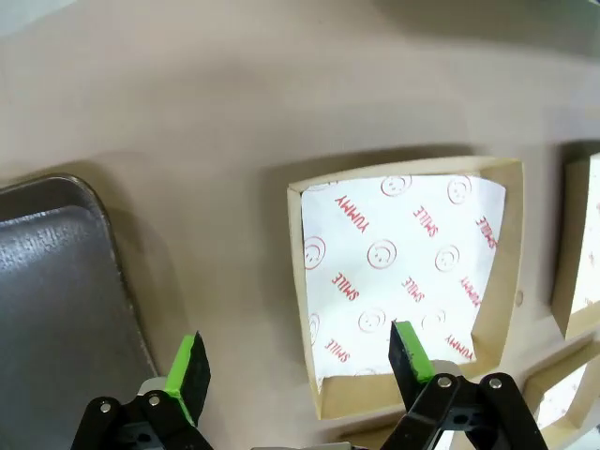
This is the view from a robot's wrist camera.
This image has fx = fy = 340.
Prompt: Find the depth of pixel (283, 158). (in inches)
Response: 6.9 in.

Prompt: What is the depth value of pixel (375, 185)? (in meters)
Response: 0.182 m.

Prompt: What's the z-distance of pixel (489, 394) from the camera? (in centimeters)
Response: 8.1 cm.

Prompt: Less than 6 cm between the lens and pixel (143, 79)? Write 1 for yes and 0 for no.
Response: 0

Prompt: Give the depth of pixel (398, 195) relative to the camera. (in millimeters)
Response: 185 mm.

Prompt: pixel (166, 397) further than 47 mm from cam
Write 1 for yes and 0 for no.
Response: 1

